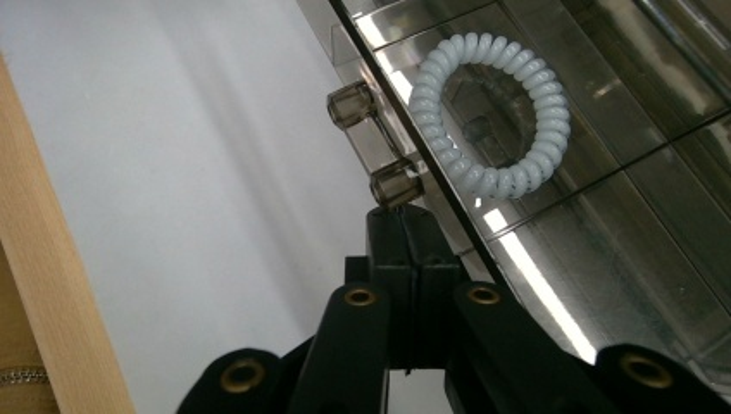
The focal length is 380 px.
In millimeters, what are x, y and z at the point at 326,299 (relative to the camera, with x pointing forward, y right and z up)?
(172, -17, -42)

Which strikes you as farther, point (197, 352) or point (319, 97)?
point (319, 97)

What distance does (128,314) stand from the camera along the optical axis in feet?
0.54

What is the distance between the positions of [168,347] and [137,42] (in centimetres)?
16.0

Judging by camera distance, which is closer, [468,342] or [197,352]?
[468,342]

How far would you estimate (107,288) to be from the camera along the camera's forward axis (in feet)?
0.55

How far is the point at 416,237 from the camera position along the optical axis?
88mm

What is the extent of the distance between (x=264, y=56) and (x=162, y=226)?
4.11 inches

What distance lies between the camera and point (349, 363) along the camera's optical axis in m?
0.06

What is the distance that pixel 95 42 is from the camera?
20.0 centimetres

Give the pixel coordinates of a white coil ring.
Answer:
[490, 118]

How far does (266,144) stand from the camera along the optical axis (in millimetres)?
191

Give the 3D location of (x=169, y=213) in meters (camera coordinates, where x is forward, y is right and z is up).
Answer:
(0.178, -0.093, -0.003)

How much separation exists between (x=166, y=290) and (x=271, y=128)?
0.302 feet

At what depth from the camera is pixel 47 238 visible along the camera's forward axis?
19.0cm

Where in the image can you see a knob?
(395,185)

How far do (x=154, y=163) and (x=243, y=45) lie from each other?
0.08m

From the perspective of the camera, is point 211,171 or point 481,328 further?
point 211,171

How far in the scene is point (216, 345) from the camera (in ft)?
0.54
